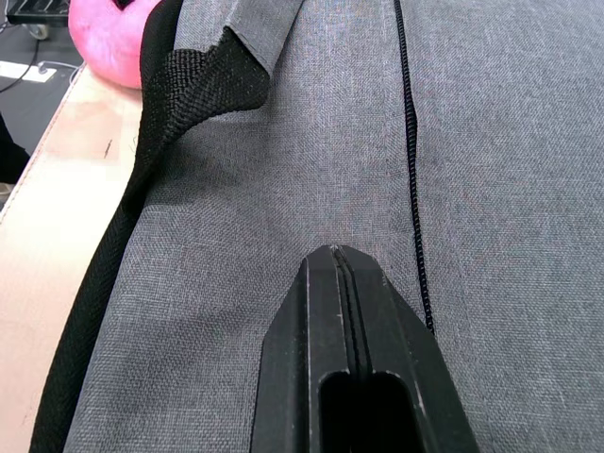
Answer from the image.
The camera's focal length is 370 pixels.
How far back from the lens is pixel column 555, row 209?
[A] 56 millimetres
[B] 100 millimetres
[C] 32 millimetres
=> B
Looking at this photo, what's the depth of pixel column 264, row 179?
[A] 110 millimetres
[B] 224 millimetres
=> A
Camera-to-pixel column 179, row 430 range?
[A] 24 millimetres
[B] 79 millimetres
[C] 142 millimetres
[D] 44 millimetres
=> B
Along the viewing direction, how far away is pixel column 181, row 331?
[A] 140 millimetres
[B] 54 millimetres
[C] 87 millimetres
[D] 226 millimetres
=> C
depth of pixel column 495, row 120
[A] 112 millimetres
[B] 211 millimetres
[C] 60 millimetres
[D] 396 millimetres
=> A
